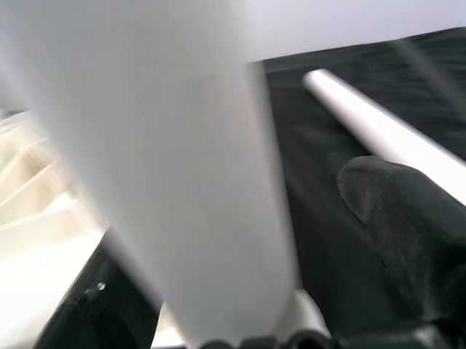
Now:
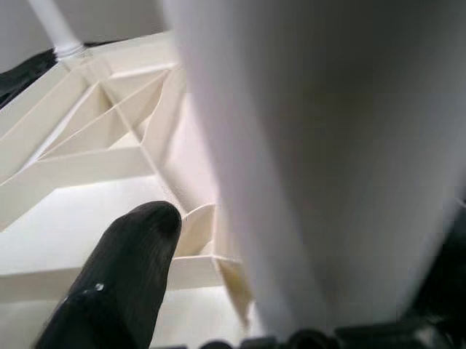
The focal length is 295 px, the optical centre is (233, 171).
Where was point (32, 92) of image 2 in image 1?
out of view
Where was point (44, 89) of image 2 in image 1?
out of view
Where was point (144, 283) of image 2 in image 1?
on the gripper
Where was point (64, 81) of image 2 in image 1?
out of view
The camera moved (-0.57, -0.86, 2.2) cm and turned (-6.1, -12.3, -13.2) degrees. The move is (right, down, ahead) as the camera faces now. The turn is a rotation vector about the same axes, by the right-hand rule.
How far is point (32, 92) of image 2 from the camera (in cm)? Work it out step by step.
Match in image 1: out of view, so can't triangulate
Depth ≈ 29.1 cm
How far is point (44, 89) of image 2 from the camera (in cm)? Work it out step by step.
Match in image 1: out of view, so can't triangulate
Depth ≈ 30.3 cm
